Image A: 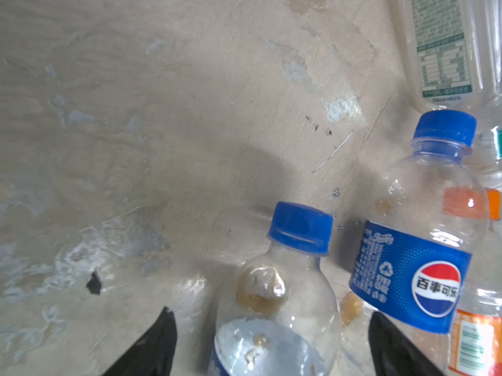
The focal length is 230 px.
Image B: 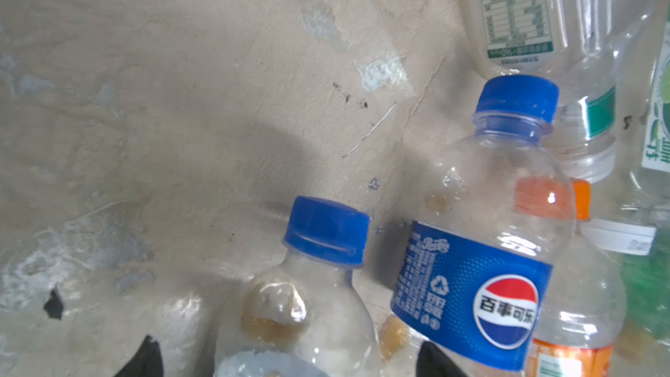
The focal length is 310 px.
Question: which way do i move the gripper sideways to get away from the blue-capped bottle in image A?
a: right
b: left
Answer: b

